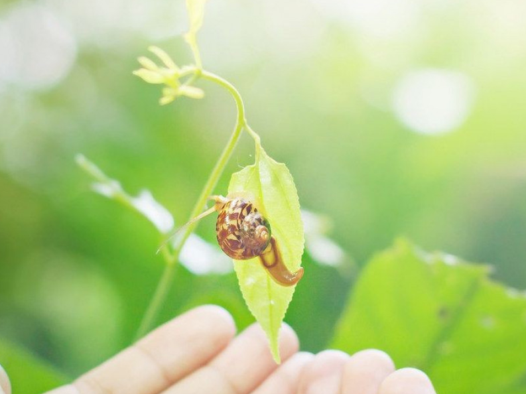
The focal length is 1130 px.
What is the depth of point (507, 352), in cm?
40.1
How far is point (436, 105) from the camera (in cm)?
52.4
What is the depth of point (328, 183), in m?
0.522
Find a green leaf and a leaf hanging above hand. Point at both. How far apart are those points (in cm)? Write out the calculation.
Green leaf: at (448, 322), depth ≈ 40.0 cm
Leaf hanging above hand: at (285, 233), depth ≈ 34.2 cm
Difference in the image plane ≈ 6.5 cm
Depth difference = 40.0 - 34.2 = 5.8 cm
Straight-line distance = √(difference in the image plane² + depth difference²) = √(6.5² + 5.8²) = 8.7 cm
